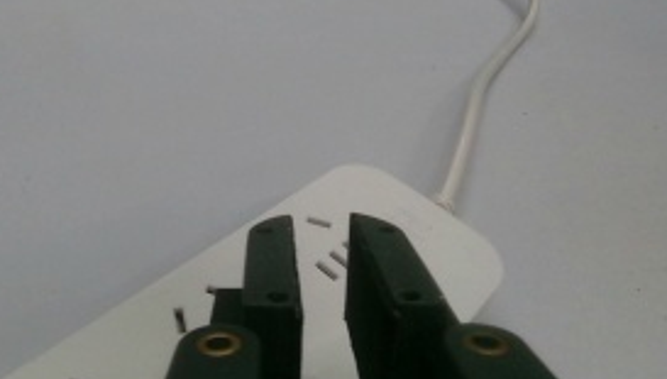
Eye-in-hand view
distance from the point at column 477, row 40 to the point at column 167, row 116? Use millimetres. 219
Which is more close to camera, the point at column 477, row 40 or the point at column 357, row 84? point at column 357, row 84
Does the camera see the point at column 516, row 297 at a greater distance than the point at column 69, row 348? Yes
